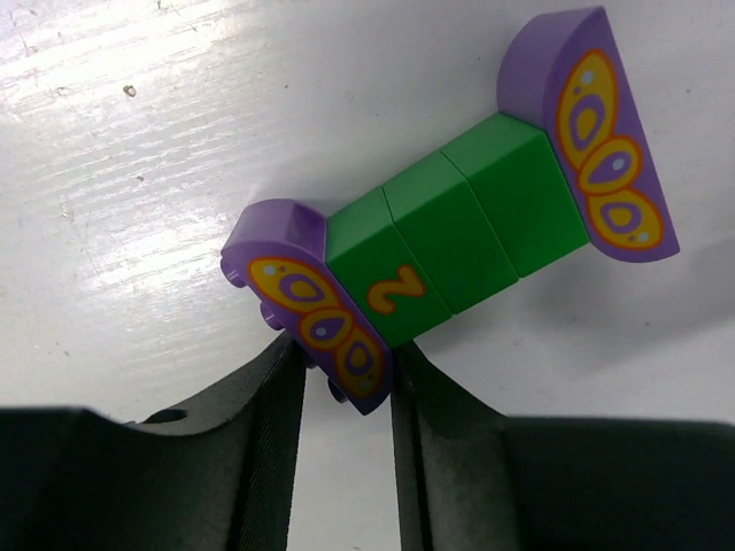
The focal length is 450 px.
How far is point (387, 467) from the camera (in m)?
0.185
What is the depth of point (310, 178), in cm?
13.0
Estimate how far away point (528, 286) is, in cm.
15.4
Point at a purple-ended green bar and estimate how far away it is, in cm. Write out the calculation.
Pixel: (442, 235)
Edge pixels: (262, 314), (639, 118)
Apparent size = √((639 − 262)² + (314 − 118)²) = 425 px
Real size ≈ 10.2 cm
Depth = focal length × real size / apparent size = 450 × 10.2 / 425 = 10.8 cm
